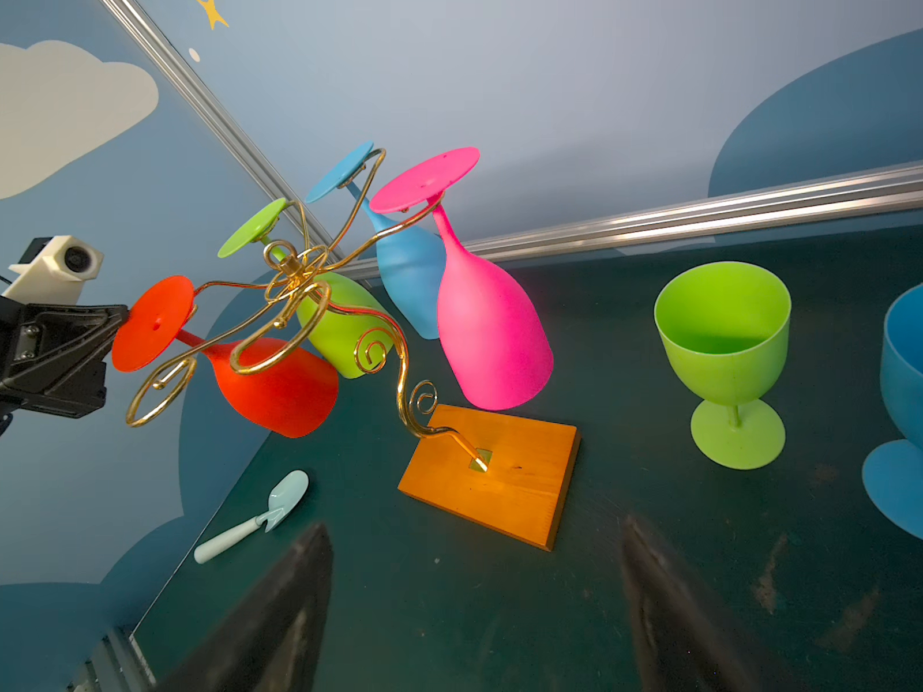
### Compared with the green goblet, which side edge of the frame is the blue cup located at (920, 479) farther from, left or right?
Left.

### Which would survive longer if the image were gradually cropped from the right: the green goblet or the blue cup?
The green goblet.

